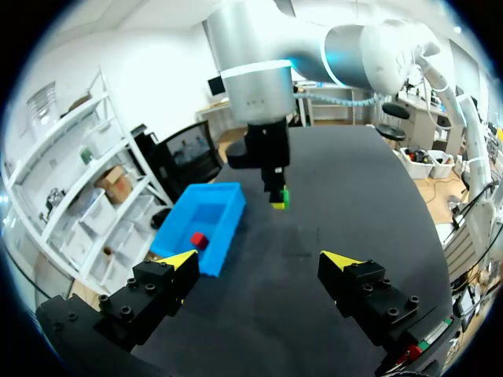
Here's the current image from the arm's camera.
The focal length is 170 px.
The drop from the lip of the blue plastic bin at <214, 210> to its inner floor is 6.7 cm.
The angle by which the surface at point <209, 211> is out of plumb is 88°.
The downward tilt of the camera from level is 37°.
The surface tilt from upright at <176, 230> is 6°.
